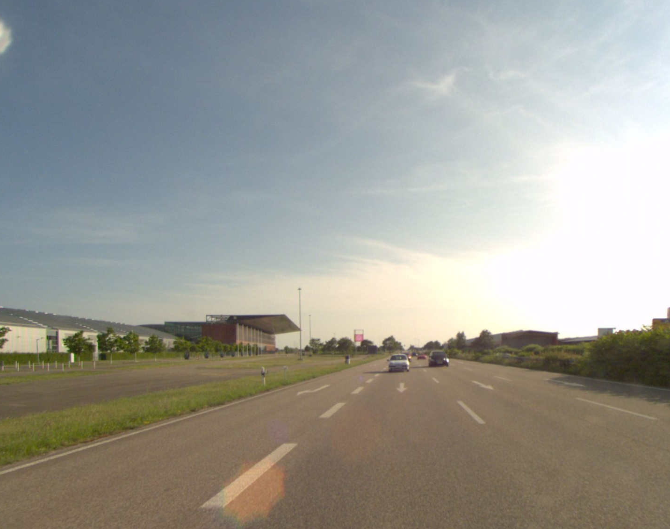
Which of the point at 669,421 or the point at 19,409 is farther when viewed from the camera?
the point at 19,409

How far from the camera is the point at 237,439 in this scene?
8.59m

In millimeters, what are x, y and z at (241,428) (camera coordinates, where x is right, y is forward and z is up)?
(-2164, 9941, -3846)

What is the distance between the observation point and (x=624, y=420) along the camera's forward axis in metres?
8.04

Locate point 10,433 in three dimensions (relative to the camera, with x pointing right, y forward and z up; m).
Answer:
(-7.31, 10.40, -3.93)

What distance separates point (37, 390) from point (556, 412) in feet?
112

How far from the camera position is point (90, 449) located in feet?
27.6

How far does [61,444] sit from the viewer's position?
27.6ft

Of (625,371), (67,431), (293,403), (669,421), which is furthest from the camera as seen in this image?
(625,371)

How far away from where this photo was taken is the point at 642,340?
15.3 metres

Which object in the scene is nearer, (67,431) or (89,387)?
(67,431)

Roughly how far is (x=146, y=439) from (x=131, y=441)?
31cm

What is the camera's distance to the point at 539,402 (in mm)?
11592

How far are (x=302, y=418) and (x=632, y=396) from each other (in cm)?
1040

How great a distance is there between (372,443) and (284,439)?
1.93m

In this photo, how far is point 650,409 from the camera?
30.4 ft

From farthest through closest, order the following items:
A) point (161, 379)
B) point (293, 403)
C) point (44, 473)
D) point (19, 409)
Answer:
point (161, 379) > point (19, 409) > point (293, 403) > point (44, 473)

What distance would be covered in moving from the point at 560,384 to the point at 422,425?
11168 mm

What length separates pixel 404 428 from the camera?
861cm

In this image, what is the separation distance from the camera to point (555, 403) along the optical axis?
11.1 metres

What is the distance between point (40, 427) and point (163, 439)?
444cm

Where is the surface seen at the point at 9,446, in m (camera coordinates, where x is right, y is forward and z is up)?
(-6.43, 9.05, -3.69)

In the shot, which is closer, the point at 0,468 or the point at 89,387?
the point at 0,468
